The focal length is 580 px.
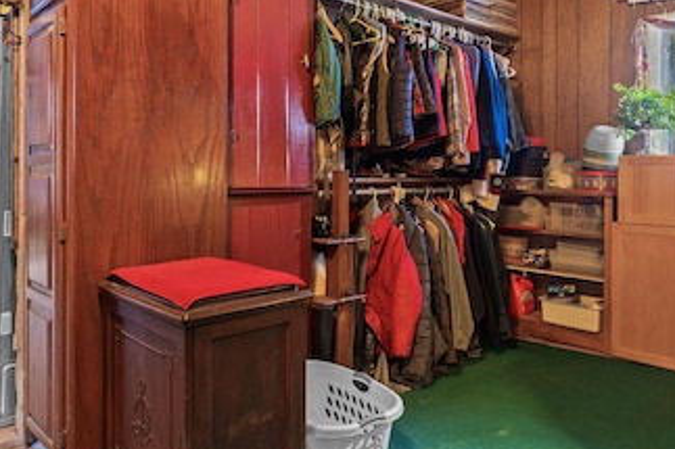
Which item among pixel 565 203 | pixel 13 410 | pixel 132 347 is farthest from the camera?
pixel 565 203

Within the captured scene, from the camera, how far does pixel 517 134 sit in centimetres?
356

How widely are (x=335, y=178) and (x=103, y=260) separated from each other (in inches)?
43.1

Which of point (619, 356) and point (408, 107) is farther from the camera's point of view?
point (619, 356)

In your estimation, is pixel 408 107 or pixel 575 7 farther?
pixel 575 7

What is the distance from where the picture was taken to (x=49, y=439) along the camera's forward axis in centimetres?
206

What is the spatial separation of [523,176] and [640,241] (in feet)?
2.72

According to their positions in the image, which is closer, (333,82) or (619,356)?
(333,82)

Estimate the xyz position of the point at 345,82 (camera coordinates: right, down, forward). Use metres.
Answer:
(0.04, -0.69, 2.75)

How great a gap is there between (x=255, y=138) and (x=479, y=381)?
1.69 m

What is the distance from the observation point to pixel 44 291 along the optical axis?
6.70ft

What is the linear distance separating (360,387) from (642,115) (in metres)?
2.27

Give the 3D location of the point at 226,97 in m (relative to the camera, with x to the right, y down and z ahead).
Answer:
(-0.43, -0.50, 2.22)

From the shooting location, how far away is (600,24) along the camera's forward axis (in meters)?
3.70

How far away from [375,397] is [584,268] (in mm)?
1921

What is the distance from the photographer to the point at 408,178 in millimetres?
3316

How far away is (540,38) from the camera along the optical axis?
157 inches

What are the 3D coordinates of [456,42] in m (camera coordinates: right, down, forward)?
(0.71, -1.09, 3.42)

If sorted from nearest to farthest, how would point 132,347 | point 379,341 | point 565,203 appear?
point 132,347, point 379,341, point 565,203

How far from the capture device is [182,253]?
2118 millimetres

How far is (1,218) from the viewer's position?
2.33 m

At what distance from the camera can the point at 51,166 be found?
1.95m

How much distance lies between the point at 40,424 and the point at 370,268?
1.55m
